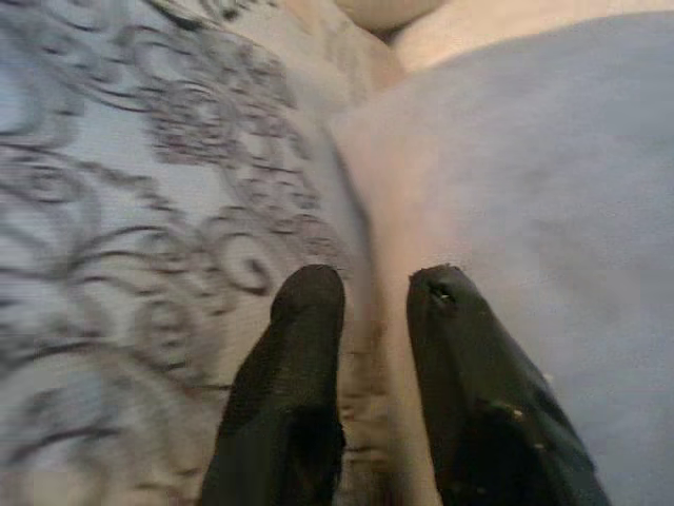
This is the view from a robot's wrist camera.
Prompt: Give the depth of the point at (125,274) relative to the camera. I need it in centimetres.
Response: 10.3 cm

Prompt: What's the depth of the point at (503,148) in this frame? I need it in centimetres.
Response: 15.5 cm

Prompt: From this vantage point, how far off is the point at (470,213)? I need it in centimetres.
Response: 14.1 cm

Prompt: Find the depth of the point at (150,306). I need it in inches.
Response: 4.0 in

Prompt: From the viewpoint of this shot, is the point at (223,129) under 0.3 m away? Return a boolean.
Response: true

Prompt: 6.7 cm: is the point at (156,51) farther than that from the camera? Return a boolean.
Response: true

